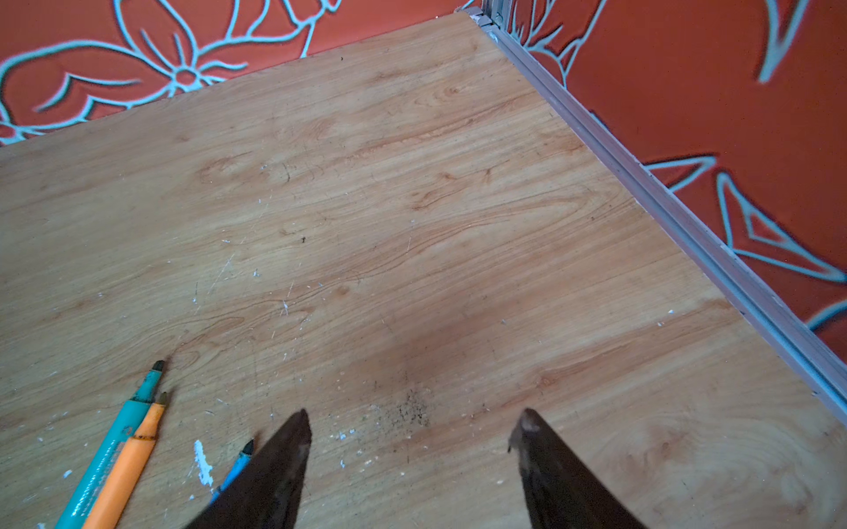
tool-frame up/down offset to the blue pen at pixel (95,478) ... 10.9 centimetres down
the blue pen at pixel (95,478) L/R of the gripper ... Left
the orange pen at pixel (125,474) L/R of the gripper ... Left
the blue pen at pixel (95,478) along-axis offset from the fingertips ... 4.5 centimetres
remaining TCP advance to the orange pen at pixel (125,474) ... 4.6 centimetres
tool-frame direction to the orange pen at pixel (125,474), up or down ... Down
